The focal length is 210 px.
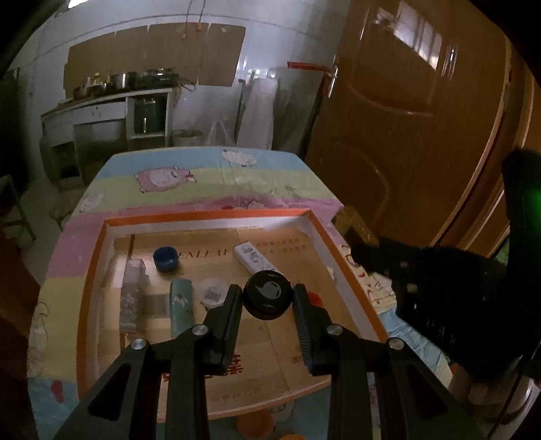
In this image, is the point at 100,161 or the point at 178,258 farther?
the point at 100,161

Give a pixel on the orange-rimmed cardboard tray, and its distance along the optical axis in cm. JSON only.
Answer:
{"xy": [210, 214], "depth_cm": 26.2}

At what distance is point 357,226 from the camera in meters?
0.154

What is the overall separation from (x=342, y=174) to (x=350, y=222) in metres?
0.748

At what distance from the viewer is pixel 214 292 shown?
19.8cm

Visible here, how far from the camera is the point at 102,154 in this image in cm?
125.5

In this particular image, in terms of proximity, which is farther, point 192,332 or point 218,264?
point 218,264

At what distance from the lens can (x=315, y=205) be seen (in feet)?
1.293

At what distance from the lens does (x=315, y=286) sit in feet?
0.802

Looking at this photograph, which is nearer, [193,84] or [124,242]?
[124,242]

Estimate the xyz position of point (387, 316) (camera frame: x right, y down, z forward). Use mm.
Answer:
(162, 109, 232)

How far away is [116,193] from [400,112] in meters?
0.787

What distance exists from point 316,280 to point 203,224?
163mm

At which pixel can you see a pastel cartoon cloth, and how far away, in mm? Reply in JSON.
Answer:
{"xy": [189, 176], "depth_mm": 378}

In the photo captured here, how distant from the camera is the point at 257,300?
112 mm

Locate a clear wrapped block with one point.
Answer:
[133, 293]

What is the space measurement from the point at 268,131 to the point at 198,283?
1316 millimetres

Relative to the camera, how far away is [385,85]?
0.496m

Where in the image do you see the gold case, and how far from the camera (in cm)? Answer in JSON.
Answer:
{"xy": [355, 225], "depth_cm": 15.4}

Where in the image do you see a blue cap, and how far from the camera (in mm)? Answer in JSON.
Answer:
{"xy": [166, 258], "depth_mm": 214}

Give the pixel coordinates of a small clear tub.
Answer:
(213,292)

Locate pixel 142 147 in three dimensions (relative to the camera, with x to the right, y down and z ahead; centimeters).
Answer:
(-98.8, -69.7, 130.6)

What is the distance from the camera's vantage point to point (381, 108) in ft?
1.786
